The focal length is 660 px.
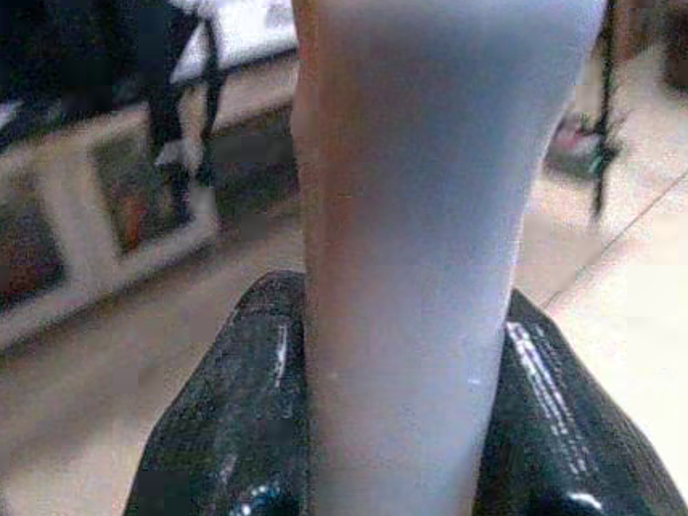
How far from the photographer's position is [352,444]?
6.7 centimetres

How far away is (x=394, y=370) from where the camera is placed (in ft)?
0.20

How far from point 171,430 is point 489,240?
3.5 cm

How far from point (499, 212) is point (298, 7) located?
0.090ft

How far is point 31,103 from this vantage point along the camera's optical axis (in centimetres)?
66.0

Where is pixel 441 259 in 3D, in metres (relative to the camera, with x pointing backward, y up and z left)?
(-0.057, 0.000, -0.008)

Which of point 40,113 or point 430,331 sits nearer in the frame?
point 430,331

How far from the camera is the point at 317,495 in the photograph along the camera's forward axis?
2.82 inches

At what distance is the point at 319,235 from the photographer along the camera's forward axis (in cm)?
6.1

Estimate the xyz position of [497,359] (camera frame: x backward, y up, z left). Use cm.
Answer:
(-6.6, -1.0, -1.5)

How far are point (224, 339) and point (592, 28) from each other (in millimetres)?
48

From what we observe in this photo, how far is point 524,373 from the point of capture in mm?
65

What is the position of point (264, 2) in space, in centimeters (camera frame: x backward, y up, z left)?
(-98.3, 39.3, 12.3)

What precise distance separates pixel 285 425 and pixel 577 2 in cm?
4.6

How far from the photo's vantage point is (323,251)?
6.1 cm

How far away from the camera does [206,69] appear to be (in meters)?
0.74

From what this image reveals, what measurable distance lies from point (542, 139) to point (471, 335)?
19 mm

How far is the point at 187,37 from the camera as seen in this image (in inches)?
29.47
